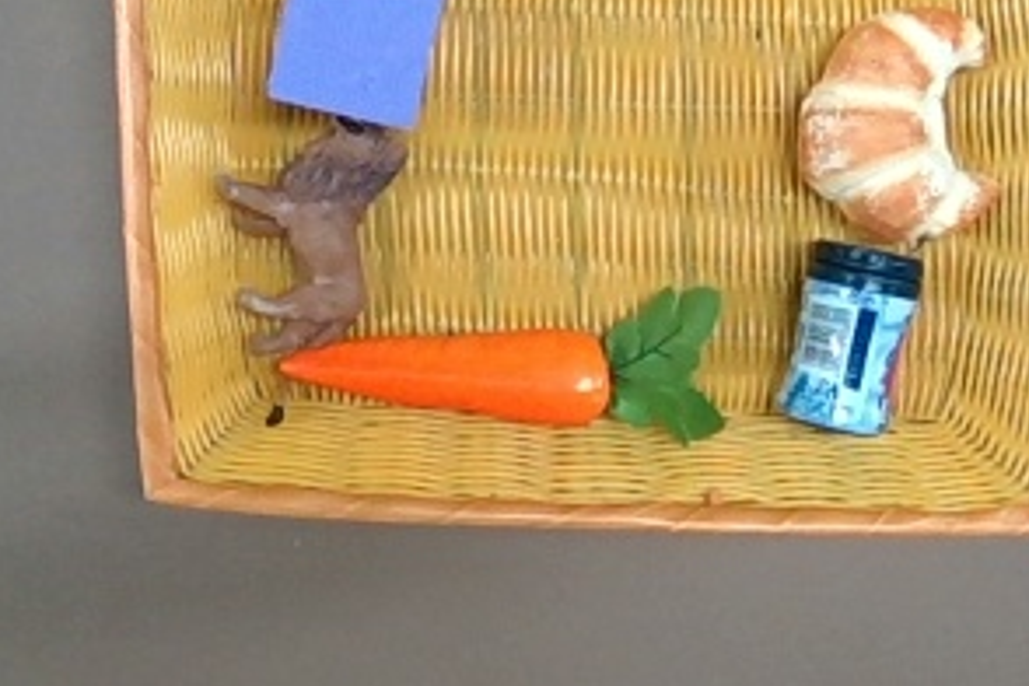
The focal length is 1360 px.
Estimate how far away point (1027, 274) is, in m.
0.58
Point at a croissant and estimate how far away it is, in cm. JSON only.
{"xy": [873, 120], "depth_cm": 55.9}
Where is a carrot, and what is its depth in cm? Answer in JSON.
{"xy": [561, 379], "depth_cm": 58.5}
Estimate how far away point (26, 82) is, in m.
0.60
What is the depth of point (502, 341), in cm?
59.5
